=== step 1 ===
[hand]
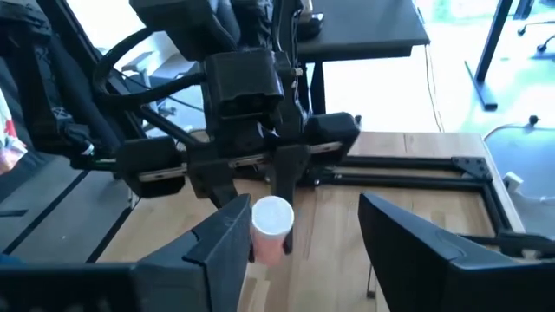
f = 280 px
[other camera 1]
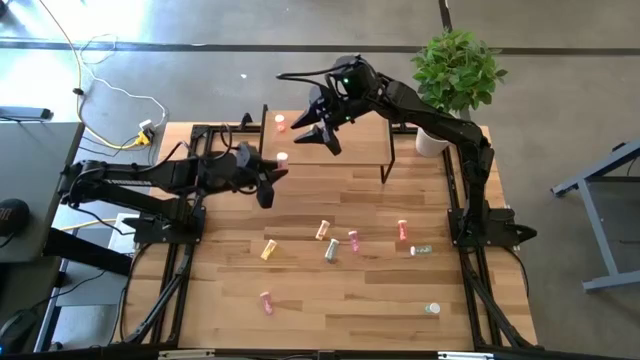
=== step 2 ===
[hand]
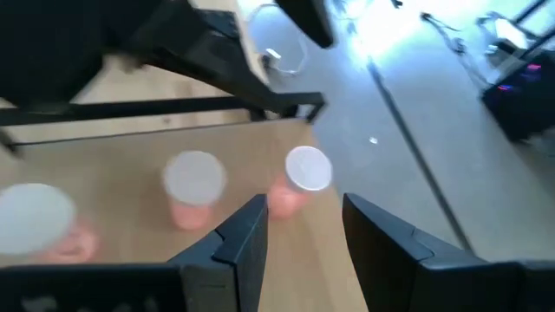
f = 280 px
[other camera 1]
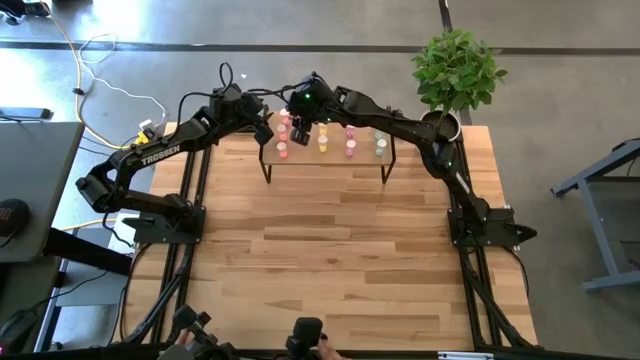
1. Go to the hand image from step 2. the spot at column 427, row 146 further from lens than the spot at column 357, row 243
Yes.
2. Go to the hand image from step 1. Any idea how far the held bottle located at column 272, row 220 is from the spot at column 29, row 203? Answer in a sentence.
The actual distance between the held bottle located at column 272, row 220 and the spot at column 29, row 203 is close to 2601 mm.
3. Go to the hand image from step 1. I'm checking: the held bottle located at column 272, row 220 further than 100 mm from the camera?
Yes.
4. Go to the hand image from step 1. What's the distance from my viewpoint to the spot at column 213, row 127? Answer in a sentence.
The camera sees the spot at column 213, row 127 at a depth of 193 mm.
